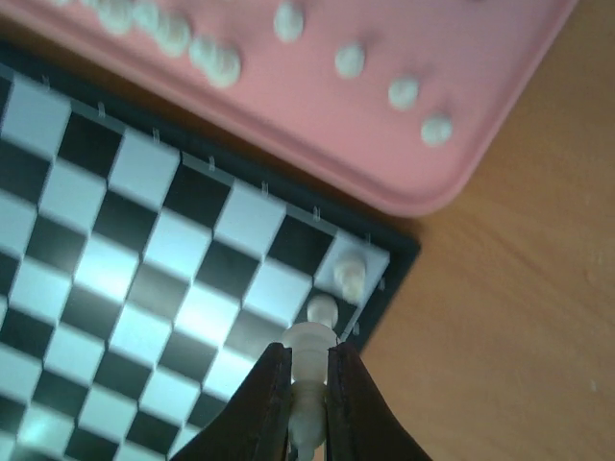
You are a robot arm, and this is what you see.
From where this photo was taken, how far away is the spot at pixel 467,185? Around 21.9 cm.
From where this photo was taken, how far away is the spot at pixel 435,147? Around 21.2 cm.
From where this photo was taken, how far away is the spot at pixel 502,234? Around 22.6 cm.
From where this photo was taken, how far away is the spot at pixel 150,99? Around 20.8 cm.
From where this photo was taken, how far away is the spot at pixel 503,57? Around 20.0 cm.
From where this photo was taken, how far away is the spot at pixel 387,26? Around 19.8 cm.
